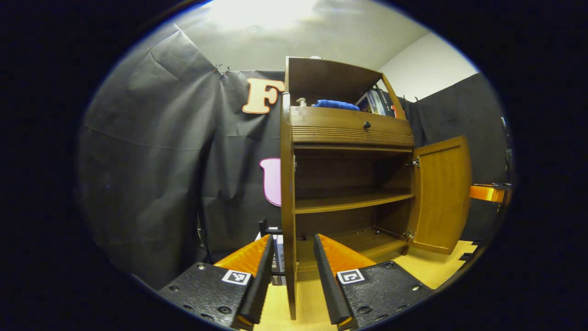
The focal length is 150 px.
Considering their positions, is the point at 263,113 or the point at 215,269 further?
the point at 263,113

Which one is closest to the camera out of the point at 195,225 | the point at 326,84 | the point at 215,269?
the point at 215,269

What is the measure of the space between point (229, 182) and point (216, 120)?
38.1 centimetres

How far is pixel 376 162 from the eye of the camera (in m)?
0.745

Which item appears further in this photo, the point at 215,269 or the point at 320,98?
the point at 320,98

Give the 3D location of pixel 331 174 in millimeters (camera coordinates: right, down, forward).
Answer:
(192, 37, 720)

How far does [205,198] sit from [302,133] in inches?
21.11

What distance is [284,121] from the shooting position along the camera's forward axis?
0.237m

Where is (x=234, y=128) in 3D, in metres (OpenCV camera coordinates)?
(-0.310, -0.235, 0.705)

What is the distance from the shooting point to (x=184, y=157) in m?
0.498

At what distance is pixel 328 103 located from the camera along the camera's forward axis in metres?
0.475

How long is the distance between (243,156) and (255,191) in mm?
200

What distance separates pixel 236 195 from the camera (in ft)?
2.140

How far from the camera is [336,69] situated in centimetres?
57.9

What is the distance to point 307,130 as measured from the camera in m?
0.426

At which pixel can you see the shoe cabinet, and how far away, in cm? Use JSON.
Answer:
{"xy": [349, 133], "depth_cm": 43.7}

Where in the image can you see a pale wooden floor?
[312,303]

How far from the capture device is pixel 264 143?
727 mm

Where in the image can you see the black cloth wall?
(151, 161)

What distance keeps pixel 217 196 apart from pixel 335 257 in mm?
645
